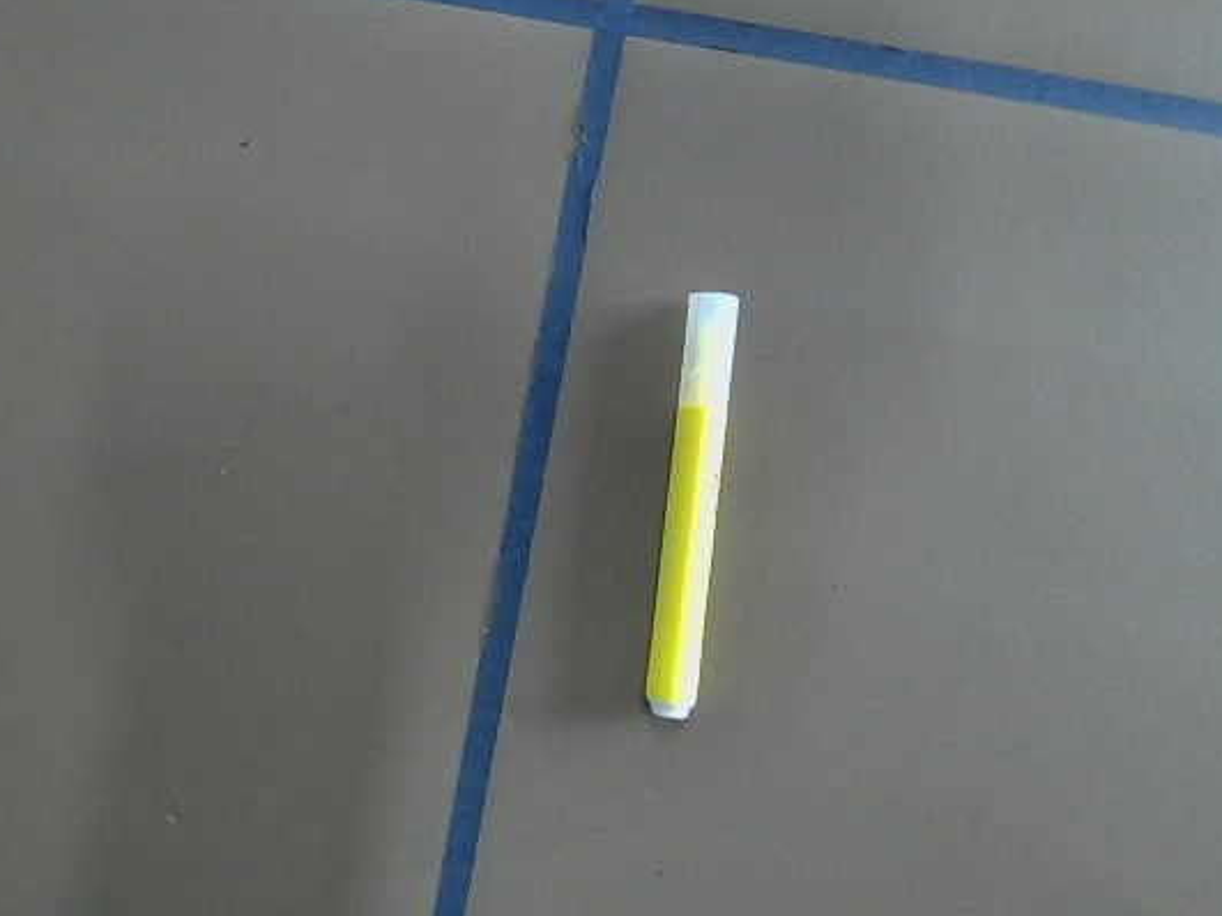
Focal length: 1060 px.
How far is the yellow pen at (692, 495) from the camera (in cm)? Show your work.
True size ≈ 13.1 cm
Endpoints: (668, 716), (715, 293)
Apparent size = √((715 - 668)² + (716 - 293)²) = 426 px
Distance = focal length · true size / apparent size = 1060 · 13.1 / 426 = 32.6 cm
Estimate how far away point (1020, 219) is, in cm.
33.7
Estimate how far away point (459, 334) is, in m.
0.342
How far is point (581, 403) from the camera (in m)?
0.341
